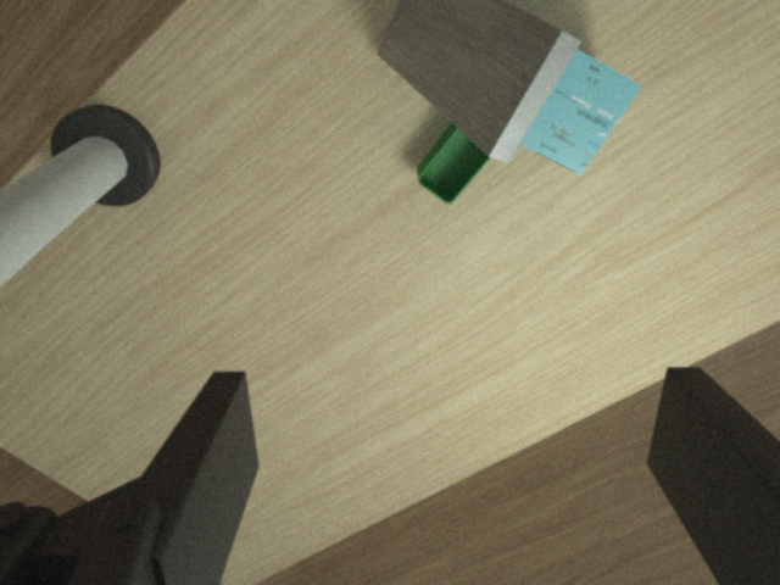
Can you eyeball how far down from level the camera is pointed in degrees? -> 59
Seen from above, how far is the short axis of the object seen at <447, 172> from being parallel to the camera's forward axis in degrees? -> 53
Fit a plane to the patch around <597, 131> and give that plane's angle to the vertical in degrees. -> 90
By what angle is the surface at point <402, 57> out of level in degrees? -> 64
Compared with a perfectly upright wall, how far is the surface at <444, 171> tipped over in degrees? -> 90
